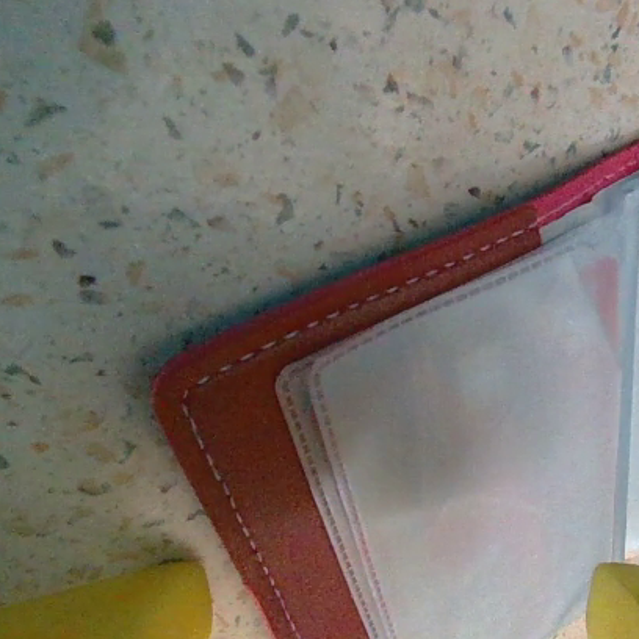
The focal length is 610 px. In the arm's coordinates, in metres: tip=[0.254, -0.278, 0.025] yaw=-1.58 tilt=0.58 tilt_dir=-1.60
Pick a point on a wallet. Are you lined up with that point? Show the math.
Wallet: pixel (420, 448)
Going straight down, the gripper lands at: (371, 564)
Error right in the image ≈ 0.008 m
Error up in the image ≈ 0.020 m
Image right, in the arm's axes = (cos(yaw), sin(yaw)) = (cos(-1.58), sin(-1.58)) = (-0.009, -1.000)
Image up, in the arm's axes = (-sin(yaw), cos(yaw)) = (1.000, -0.009)
Move = error right · image right + error up · image up = 0.008 · (-0.009, -1.000) + 0.020 · (1.000, -0.009) = (0.020, -0.008) m
Goal = tip + move = (0.254, -0.278) + (0.020, -0.008) = (0.274, -0.286) m
Length of the move = √(0.020² + (-0.008)²) = 0.022 m
Lined up (within 0.02 m)? 0.022 ≥ 0.02, so no
